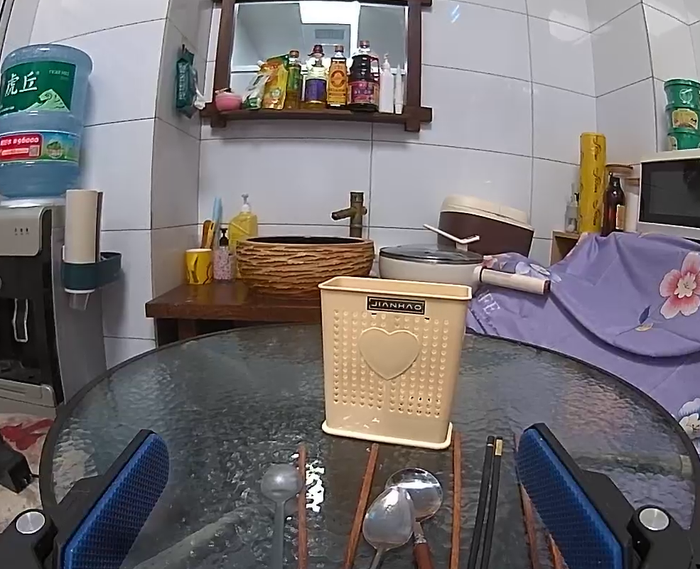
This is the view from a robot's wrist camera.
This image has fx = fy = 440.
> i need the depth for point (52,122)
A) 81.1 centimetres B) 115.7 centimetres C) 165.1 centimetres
A) 81.1 centimetres
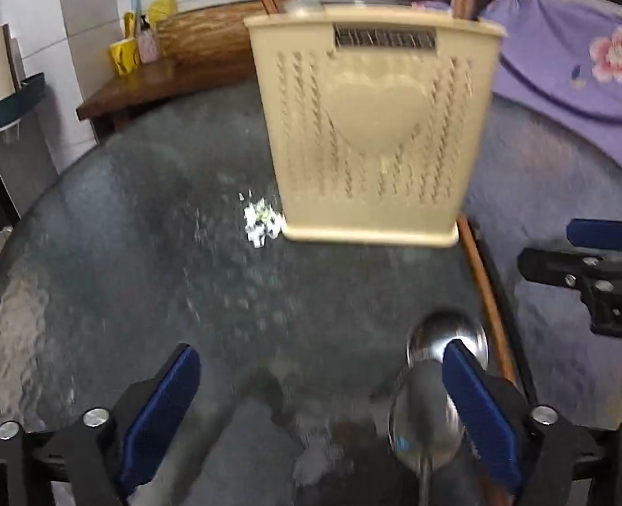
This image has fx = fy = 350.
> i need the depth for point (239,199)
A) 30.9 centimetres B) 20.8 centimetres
A) 30.9 centimetres
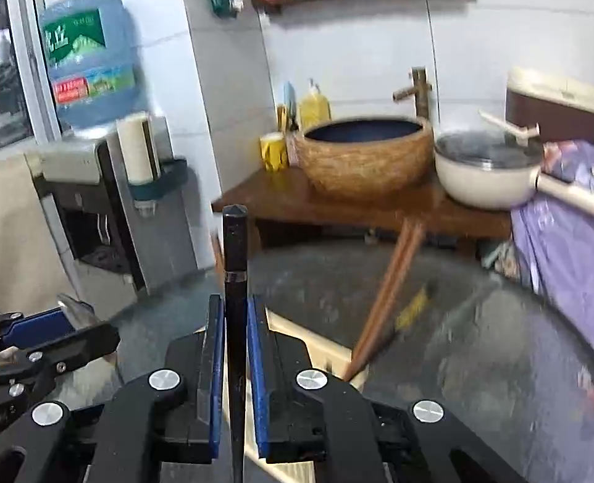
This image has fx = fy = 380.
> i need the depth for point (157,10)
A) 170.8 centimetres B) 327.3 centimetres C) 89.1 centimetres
C) 89.1 centimetres
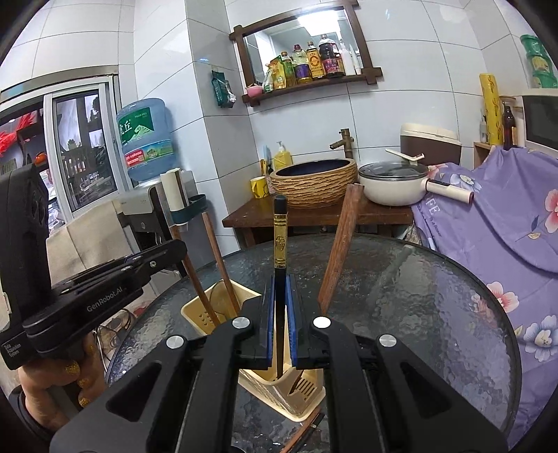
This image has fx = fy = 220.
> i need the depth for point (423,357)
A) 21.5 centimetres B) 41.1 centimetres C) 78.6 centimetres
A) 21.5 centimetres
